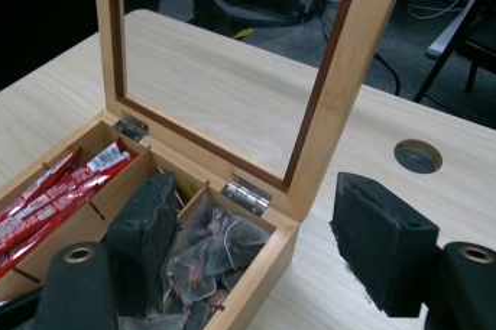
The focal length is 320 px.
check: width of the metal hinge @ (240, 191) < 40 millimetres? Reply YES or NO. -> YES.
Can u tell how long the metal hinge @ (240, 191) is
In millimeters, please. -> 38
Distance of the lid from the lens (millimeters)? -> 231
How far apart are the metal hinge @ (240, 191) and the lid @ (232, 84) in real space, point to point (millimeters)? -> 83
